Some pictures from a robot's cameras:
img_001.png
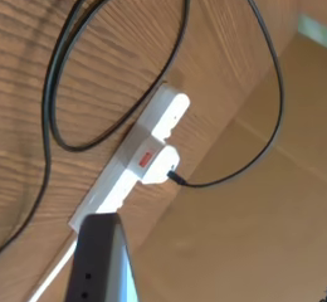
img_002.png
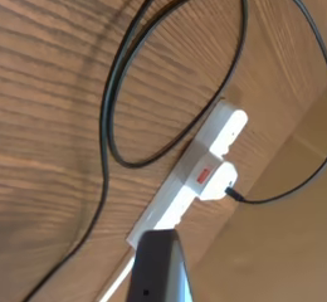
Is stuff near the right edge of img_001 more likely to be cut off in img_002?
yes

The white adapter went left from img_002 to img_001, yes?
yes

